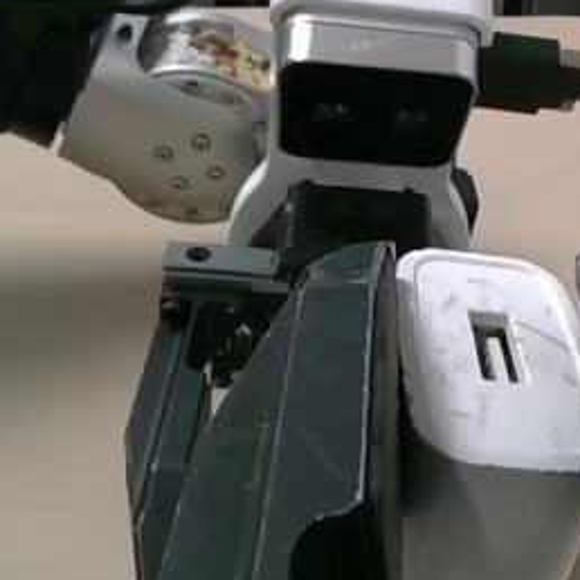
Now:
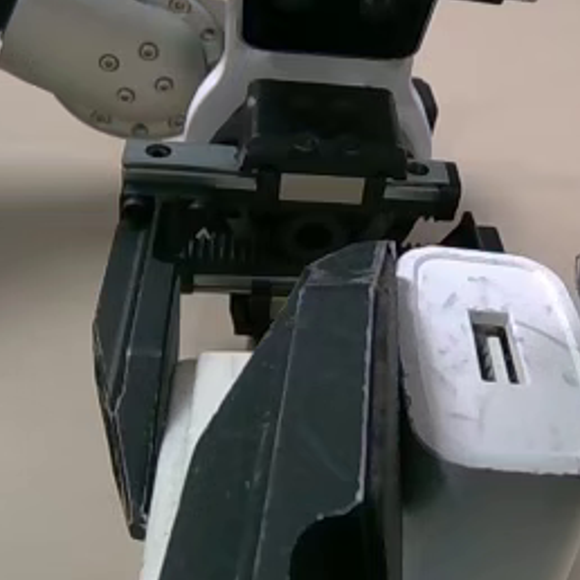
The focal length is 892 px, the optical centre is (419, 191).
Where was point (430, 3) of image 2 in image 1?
[462, 118]
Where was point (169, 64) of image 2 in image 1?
[221, 154]
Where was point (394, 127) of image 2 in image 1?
[428, 230]
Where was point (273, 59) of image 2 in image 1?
[311, 165]
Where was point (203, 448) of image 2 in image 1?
on the gripper
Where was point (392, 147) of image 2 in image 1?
hidden
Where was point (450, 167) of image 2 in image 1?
hidden
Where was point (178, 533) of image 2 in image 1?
on the gripper
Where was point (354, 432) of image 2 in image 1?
on the gripper
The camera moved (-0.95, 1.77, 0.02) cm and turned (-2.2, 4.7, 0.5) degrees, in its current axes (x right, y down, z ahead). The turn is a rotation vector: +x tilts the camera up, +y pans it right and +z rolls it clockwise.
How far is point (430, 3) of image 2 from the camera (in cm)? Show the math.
In image 1: (462, 118)
Lens distortion: small
With the camera's turn undone = (462, 118) rotated by (2.2, -4.7, -0.5) degrees = (388, 83)
Shift in y = 83 - 3 = 80 px
Pixels from centre = 83 - 191 = -108 px
Depth = (focal length * move down - pixels from centre * move ahead) / shift = (892 * 1.77 - (-108) * 0.02) / 80 = (1578.84 - (-2.16)) / 80 = 1581 / 80 = 19.8 cm
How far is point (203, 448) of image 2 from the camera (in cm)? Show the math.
In image 1: it moves with the camera, so can't triangulate
Depth: about 6.5 cm
